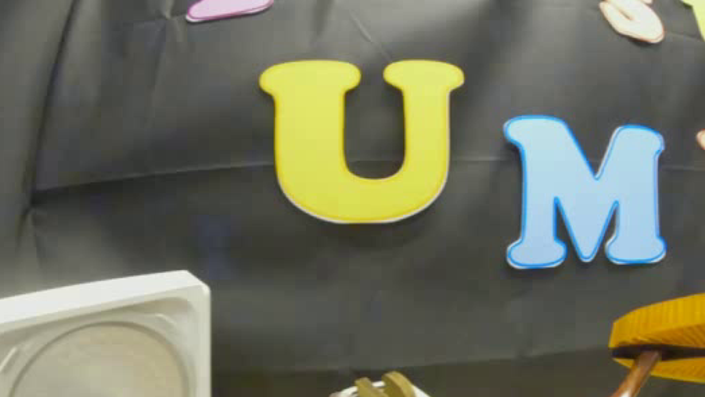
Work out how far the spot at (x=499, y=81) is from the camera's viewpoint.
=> ~77.1 centimeters.
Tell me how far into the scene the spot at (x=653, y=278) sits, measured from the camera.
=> ~73.3 centimeters.
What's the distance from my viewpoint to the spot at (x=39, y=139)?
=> ~74.4 centimeters.
